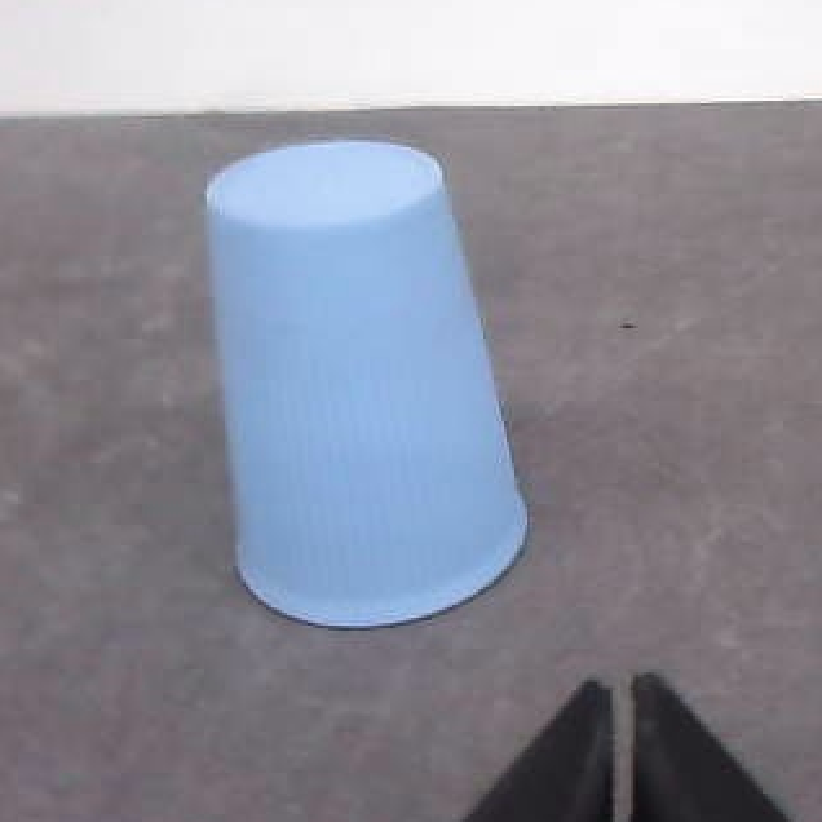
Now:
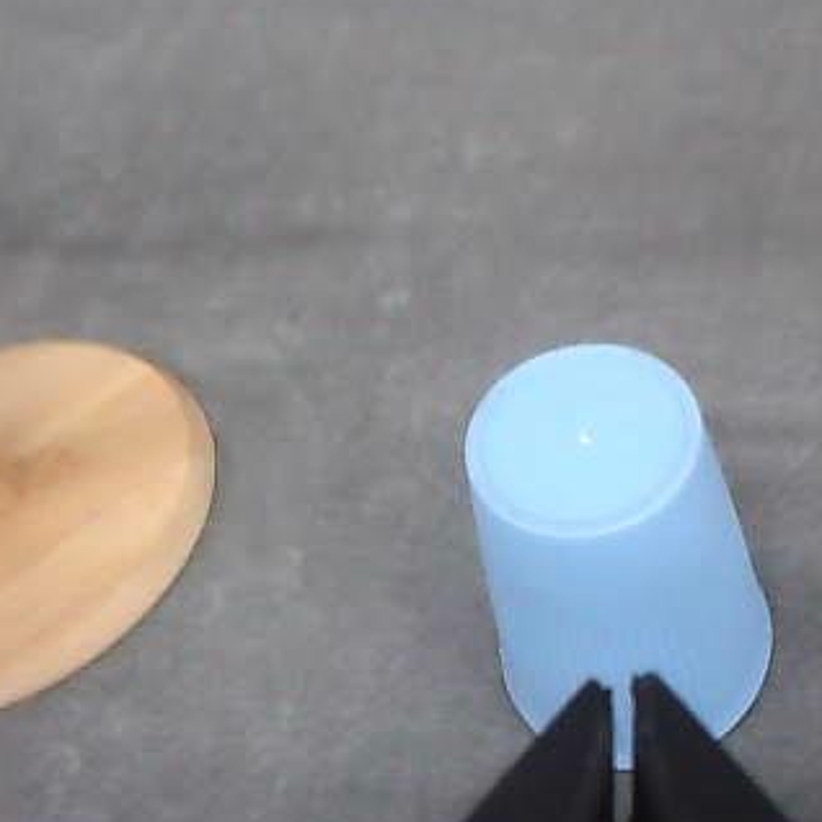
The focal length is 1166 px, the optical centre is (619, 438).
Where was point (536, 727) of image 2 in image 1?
[277, 605]
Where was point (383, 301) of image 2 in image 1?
[144, 324]
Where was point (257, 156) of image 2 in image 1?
[29, 241]
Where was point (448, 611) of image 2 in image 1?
[181, 526]
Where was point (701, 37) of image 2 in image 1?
[469, 173]
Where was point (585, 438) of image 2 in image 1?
[324, 183]
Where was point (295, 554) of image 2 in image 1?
[14, 495]
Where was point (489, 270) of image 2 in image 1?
hidden
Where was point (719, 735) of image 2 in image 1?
[470, 594]
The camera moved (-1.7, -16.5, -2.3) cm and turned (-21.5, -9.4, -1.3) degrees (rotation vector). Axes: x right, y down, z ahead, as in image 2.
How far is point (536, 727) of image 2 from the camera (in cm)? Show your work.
Same point in image 1: (277, 605)
Lens distortion: small
Corrected for the turn = (277, 605) rotated by (21.5, 9.4, 1.3) degrees = (476, 157)
Shift in y = 157 - 727 = -570 px
Pixels from centre = 157 - 438 = -281 px
Depth = (focal length · move down - pixels from centre · move ahead) / shift = (1166 · (-16.5) - (-281) · (-2.3)) / (-570) = (-19239 - 646.3) / (-570) = -19885.3 / (-570) = 34.9 cm
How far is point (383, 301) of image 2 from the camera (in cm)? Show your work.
Same point in image 1: (144, 324)
Lens distortion: small
Corrected for the turn = (144, 324) rotated by (21.5, 9.4, 1.3) degrees = (324, -149)
Shift in y = -149 - 301 = -450 px
Pixels from centre = -149 - 438 = -587 px
Depth = (focal length · move down - pixels from centre · move ahead) / shift = (1166 · (-16.5) - (-587) · (-2.3)) / (-450) = (-19239 - 1350.1) / (-450) = -20589.1 / (-450) = 45.8 cm
